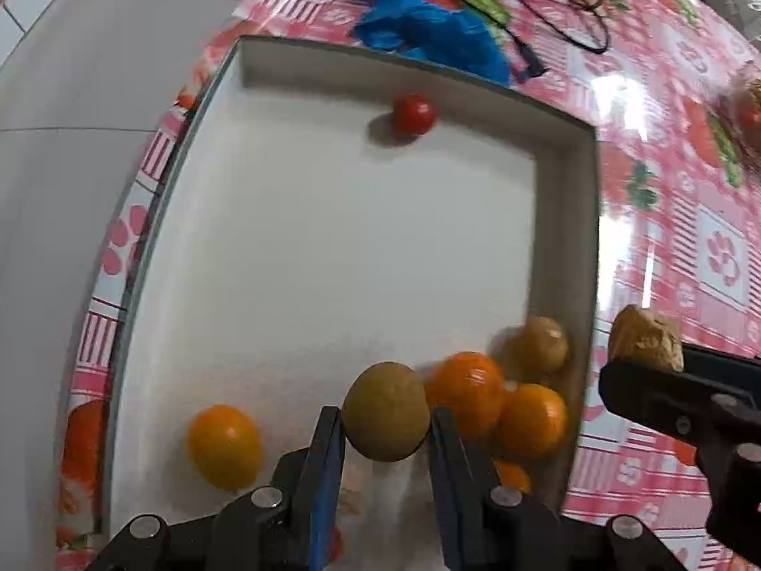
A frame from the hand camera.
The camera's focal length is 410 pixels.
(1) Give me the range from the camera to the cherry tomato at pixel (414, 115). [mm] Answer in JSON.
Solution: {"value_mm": 195}
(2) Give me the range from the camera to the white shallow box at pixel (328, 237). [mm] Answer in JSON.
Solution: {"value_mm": 202}
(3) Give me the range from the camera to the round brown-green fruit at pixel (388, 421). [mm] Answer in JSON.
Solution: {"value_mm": 109}
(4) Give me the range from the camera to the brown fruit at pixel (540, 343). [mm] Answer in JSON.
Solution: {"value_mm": 184}
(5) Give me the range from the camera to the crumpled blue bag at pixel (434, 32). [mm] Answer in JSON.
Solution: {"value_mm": 209}
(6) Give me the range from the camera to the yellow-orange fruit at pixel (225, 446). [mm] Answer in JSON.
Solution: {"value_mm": 153}
